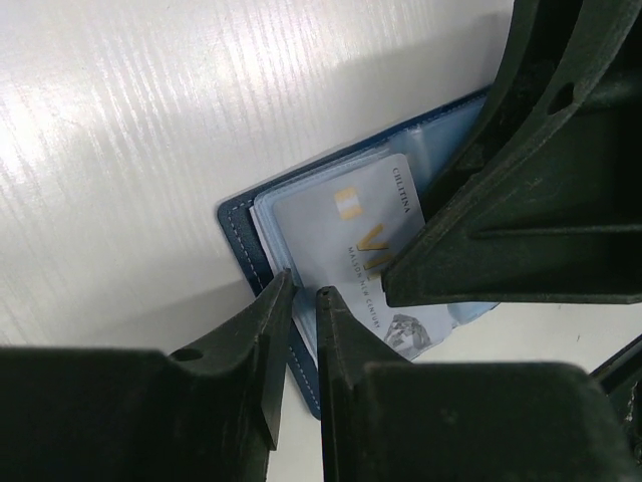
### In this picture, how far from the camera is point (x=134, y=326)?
Maybe 13.6 cm.

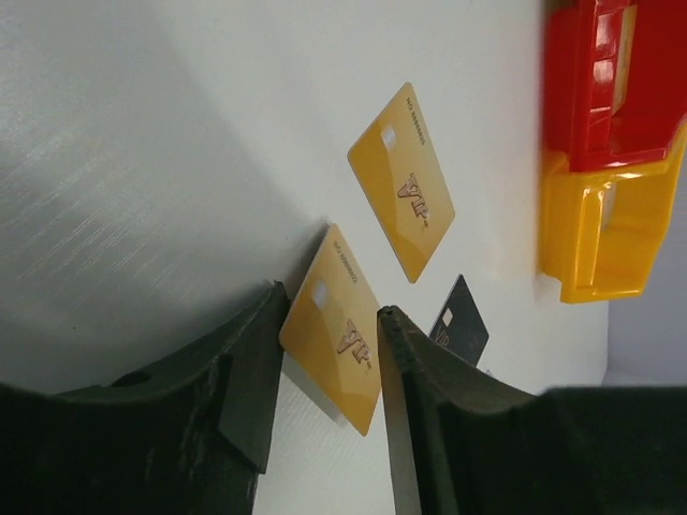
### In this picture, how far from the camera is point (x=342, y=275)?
Maybe 17.3 cm.

